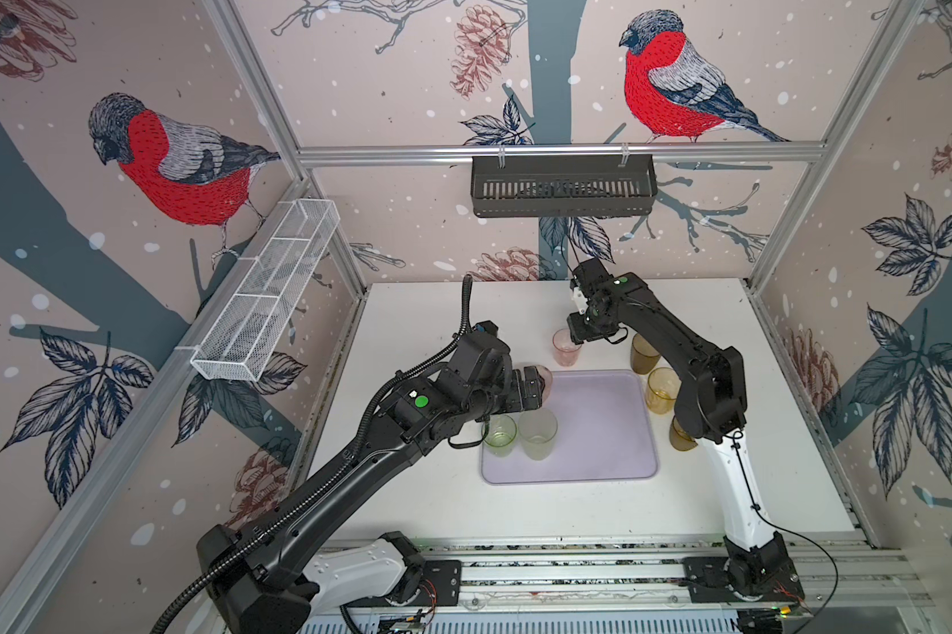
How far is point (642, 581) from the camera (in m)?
0.75
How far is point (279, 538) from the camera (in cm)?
39.8
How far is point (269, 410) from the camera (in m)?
0.87
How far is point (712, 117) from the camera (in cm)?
91.3
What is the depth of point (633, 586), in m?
0.75
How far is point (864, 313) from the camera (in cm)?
83.2
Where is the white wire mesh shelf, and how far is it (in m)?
(237, 347), 0.704 m
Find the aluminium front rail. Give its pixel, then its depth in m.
(858, 573), 0.767 m
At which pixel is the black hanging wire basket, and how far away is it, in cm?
(522, 187), 107.5 cm
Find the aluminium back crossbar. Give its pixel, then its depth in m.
(807, 152), 0.926 m
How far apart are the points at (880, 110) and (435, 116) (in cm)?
92.1
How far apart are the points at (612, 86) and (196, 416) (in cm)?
98.8
